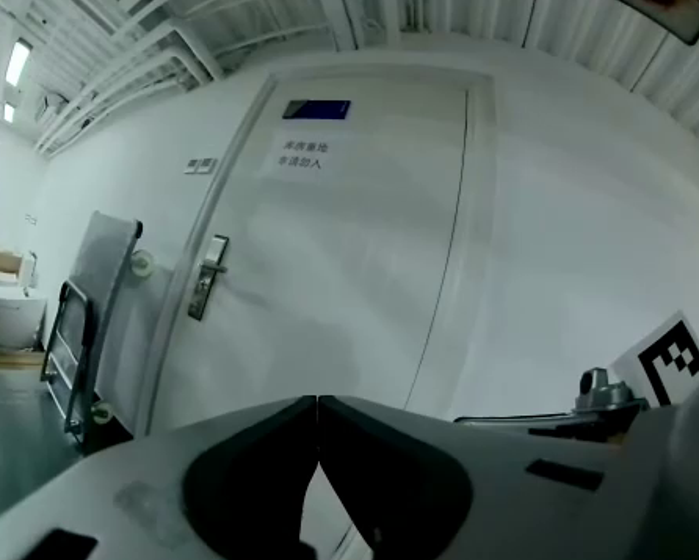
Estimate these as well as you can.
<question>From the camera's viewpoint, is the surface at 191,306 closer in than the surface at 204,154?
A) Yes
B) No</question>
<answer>A) Yes</answer>
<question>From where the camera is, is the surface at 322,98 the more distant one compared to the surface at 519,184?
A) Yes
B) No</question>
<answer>A) Yes</answer>
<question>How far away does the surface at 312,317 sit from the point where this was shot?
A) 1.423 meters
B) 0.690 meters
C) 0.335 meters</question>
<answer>B) 0.690 meters</answer>
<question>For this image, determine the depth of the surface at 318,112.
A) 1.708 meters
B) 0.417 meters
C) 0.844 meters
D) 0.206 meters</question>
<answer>C) 0.844 meters</answer>
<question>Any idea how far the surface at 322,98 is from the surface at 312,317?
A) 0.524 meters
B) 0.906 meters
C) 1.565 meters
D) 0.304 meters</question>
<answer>B) 0.906 meters</answer>
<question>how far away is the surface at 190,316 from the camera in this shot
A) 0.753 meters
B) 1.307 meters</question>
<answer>A) 0.753 meters</answer>
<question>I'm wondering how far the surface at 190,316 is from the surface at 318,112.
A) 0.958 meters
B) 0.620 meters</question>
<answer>A) 0.958 meters</answer>
